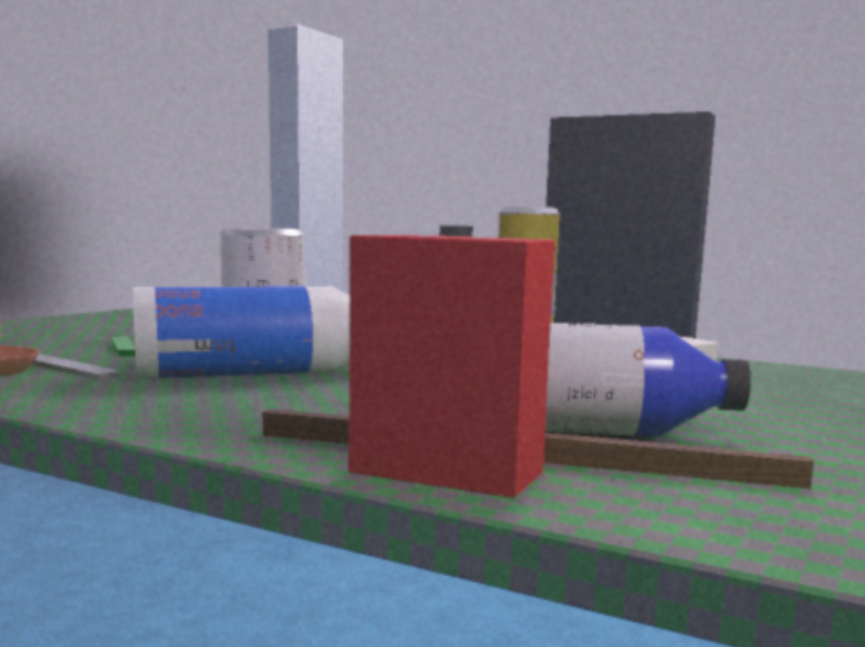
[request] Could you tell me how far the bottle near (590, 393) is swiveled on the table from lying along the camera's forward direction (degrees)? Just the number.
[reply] 84
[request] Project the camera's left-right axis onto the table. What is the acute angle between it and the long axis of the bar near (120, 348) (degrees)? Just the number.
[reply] 67
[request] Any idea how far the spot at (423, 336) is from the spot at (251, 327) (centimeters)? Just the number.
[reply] 27.5
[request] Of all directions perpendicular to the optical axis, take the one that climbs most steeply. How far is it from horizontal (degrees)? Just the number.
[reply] 83
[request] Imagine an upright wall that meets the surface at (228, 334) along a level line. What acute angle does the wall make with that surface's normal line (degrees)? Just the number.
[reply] 87
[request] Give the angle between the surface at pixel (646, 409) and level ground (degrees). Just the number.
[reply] 70
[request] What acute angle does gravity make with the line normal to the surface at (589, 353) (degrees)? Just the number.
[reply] 53
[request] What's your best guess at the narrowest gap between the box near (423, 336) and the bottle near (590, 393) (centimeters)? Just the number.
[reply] 4.7
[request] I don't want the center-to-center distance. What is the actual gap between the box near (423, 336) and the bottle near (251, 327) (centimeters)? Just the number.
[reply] 21.0
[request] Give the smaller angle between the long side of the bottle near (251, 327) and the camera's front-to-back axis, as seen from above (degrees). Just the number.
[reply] 71
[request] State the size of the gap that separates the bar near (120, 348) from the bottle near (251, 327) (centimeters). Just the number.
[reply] 7.4
